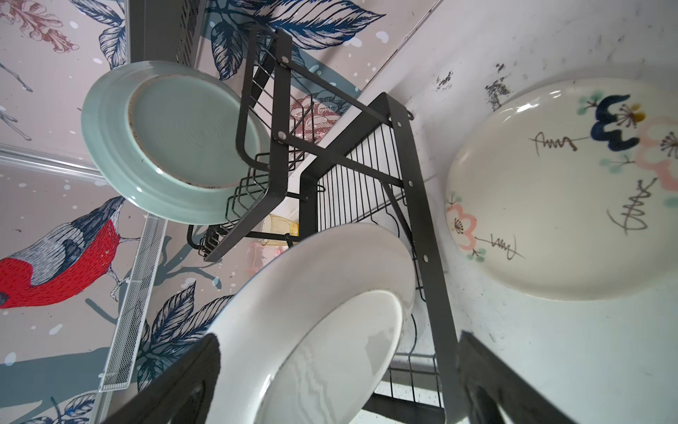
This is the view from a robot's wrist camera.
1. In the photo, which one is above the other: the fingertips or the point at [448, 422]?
the fingertips
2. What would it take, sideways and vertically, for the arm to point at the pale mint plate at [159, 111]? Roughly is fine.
left: 183mm, then up: 61mm
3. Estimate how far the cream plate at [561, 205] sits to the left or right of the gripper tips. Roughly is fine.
right: 221mm
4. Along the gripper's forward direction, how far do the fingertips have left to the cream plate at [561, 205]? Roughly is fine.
144mm
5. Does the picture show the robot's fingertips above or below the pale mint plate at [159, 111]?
below
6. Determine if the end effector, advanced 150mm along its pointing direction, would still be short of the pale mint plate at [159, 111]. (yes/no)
yes
